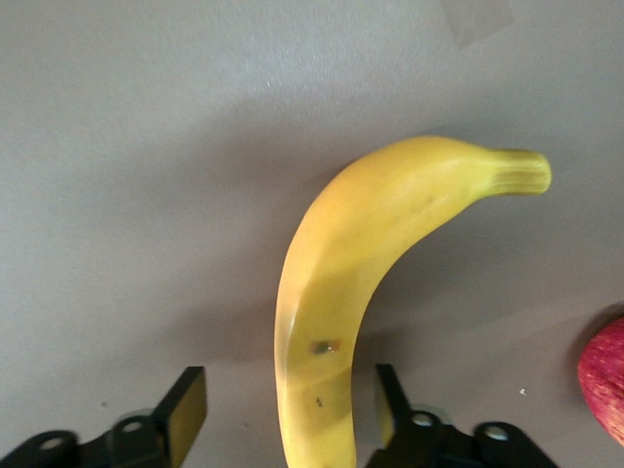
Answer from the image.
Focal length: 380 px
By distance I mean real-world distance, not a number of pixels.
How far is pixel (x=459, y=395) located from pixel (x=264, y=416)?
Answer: They're about 10.2cm apart.
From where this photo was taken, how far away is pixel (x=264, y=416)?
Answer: Roughly 19.6cm from the viewpoint.
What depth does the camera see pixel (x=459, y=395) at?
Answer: It's 19.6cm away.
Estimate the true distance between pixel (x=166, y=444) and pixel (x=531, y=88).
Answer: They're about 18.6cm apart.
